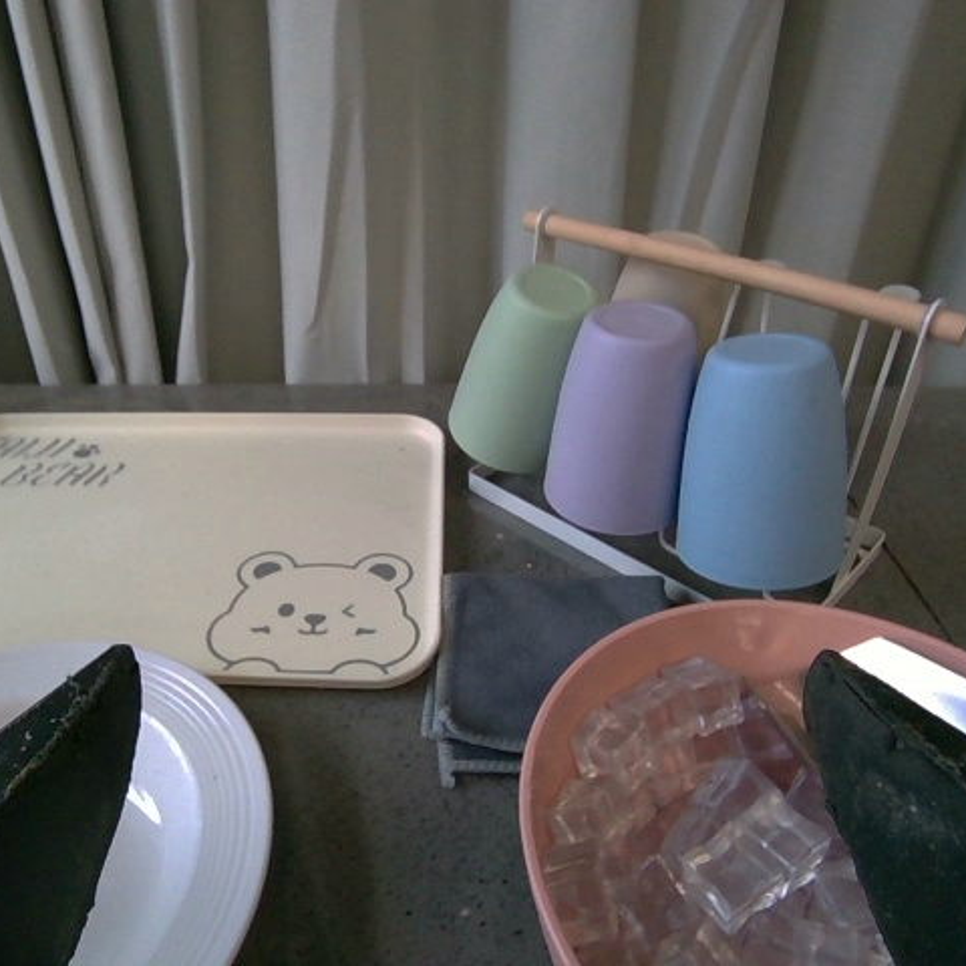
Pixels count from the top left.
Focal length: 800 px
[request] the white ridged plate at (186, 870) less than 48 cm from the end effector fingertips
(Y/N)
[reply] Y
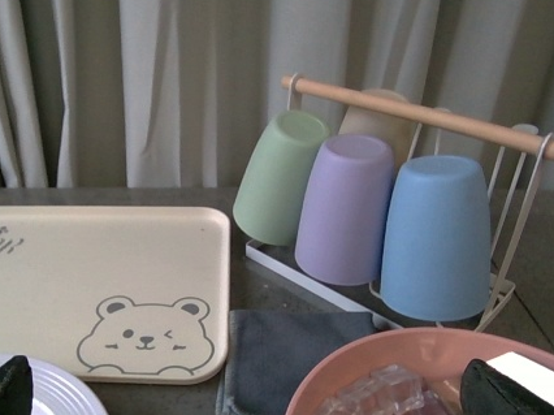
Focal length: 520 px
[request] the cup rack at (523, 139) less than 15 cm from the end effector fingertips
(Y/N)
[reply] N
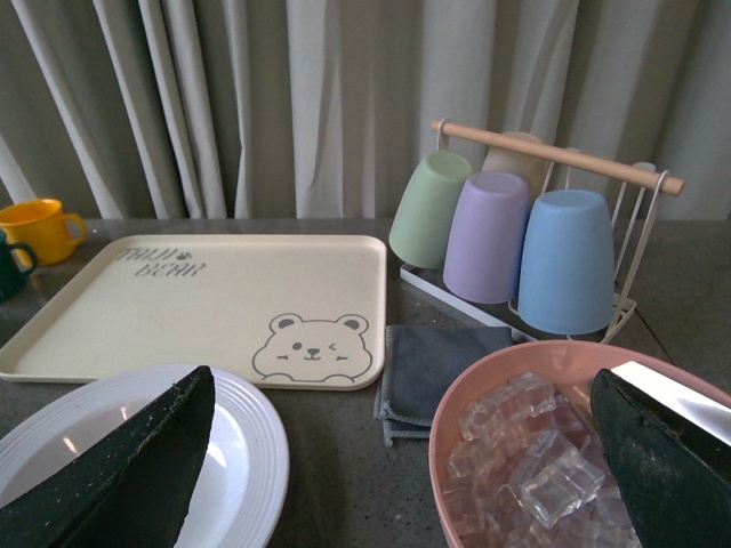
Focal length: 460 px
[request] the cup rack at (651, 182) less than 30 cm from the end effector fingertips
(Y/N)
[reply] N
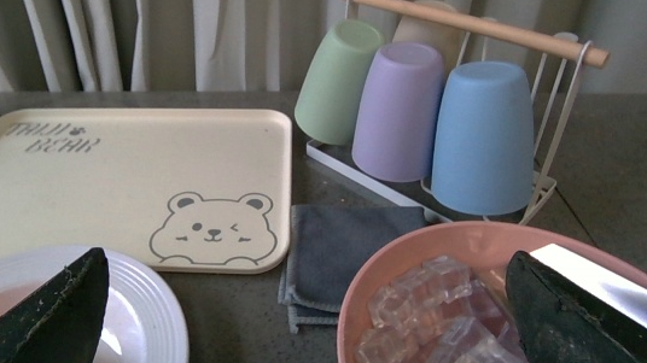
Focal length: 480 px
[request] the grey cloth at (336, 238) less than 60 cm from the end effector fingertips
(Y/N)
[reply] Y
